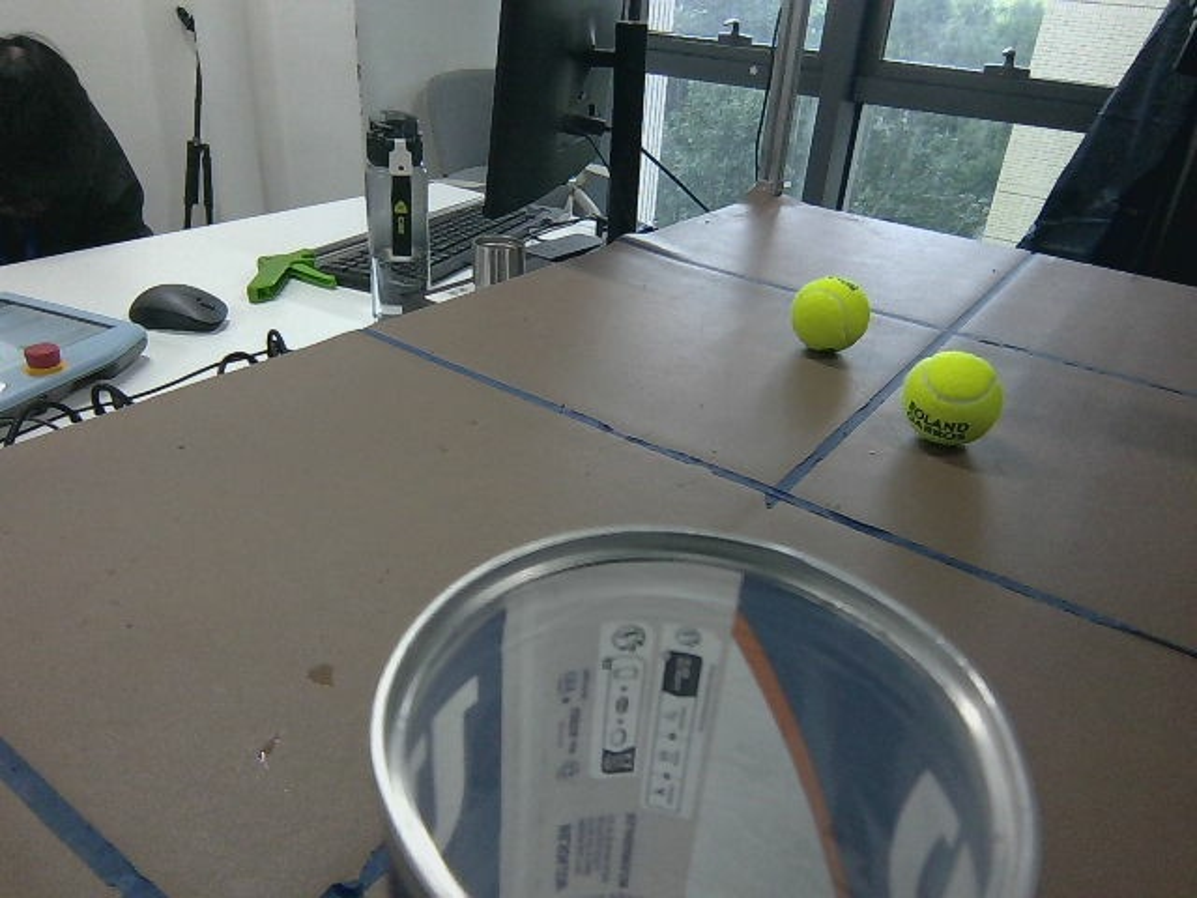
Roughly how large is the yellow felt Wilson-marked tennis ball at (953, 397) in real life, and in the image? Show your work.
Actual span ~ 6.5 cm
Opposite edges: (904, 397), (1001, 397)
Apparent span = 1001 - 904 = 97 px
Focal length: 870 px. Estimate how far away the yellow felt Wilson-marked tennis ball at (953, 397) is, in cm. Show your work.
Distance from the camera = focal length * actual span / apparent span = 870 * 6.5 / 97 = 58.3 cm
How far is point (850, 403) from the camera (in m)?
0.689
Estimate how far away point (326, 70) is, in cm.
219.4
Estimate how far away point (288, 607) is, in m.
0.432
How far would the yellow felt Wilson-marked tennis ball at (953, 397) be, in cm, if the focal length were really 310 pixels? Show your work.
Distance from the camera = focal length * actual span / apparent span = 310 * 6.5 / 97 = 20.8 cm
